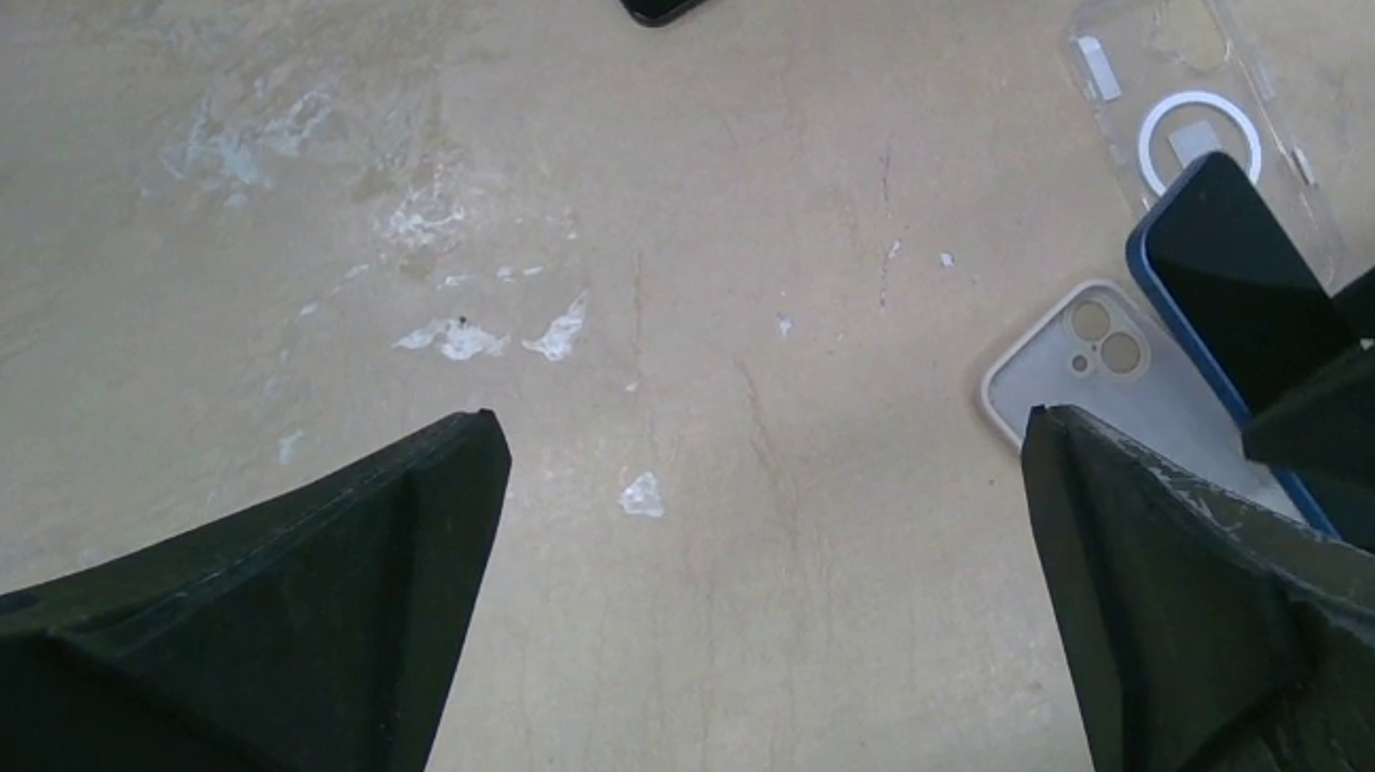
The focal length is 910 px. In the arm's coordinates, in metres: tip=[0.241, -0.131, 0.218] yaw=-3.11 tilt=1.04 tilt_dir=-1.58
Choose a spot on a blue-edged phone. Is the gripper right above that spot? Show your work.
Blue-edged phone: pixel (1240, 301)
Spot straight below the gripper: (750, 446)
Gap right in the picture ≈ 0.158 m
Gap up in the picture ≈ 0.045 m
Picture right, in the arm's axes = (cos(yaw), sin(yaw)) = (cos(-3.11), sin(-3.11)) = (-1.000, -0.032)
Picture up, in the arm's axes = (-sin(yaw), cos(yaw)) = (0.032, -1.000)
Move = gap right · picture right + gap up · picture up = 0.158 · (-1.000, -0.032) + 0.045 · (0.032, -1.000) = (-0.157, -0.050) m
Goal = tip + move = (0.241, -0.131) + (-0.157, -0.050) = (0.084, -0.181) m
Length of the move = √((-0.157)² + (-0.050)²) = 0.165 m
Lined up (within 0.02 m)? 0.165 ≥ 0.02, so no
